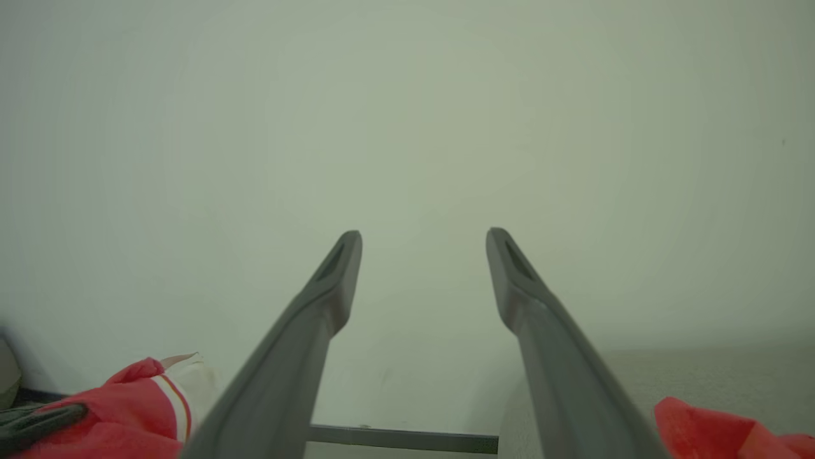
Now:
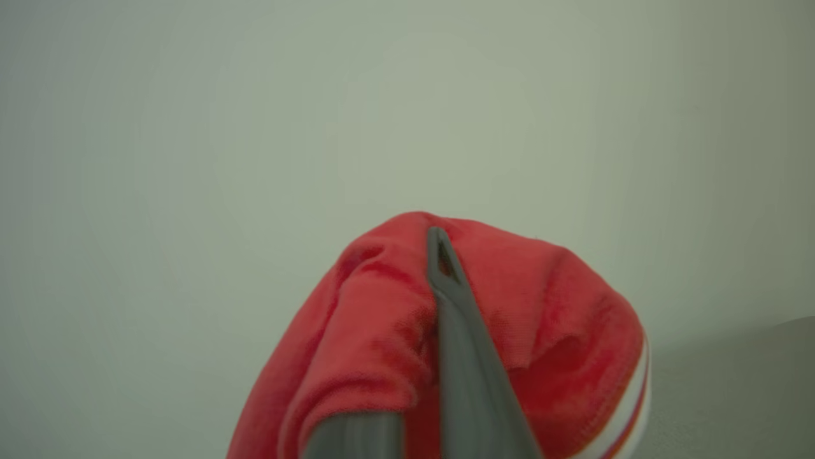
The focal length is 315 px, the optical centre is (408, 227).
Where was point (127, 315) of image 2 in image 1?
[279, 219]
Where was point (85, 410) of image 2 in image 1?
[242, 305]
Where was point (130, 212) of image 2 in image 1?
[283, 104]
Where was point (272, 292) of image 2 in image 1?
[427, 208]
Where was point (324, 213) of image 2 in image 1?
[503, 109]
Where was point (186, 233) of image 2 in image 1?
[339, 130]
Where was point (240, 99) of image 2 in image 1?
out of view
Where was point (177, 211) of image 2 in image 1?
[331, 104]
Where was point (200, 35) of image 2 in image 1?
out of view
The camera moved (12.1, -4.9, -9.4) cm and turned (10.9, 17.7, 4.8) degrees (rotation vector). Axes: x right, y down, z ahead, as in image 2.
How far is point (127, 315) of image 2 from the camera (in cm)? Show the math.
In image 1: (279, 219)
Lens distortion: too large to triangulate
Depth ≈ 50.6 cm
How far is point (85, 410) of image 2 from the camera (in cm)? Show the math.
In image 1: (242, 305)
Lens distortion: too large to triangulate
Depth ≈ 51.5 cm
